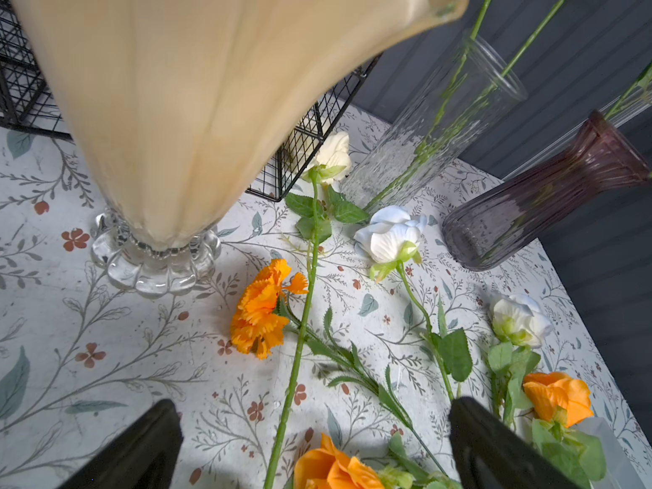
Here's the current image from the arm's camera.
Which of the purple vase or the orange rose at pixel (x=330, y=478) could the wrist camera touch with a longer straight move?
The purple vase

If the arm swaps the places of the orange marigold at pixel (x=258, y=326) and the purple vase, which way does the orange marigold travel in the image, right or left?
Right

Suppose the image were accidentally flipped horizontally. Would the purple vase then show up to the right or left of the orange rose at pixel (x=330, y=478)?
Left

Sliding a ruler held flat across the picture from its bottom edge upward, which of the orange rose at pixel (x=330, y=478) or the orange marigold does the ruler reach first?
The orange rose

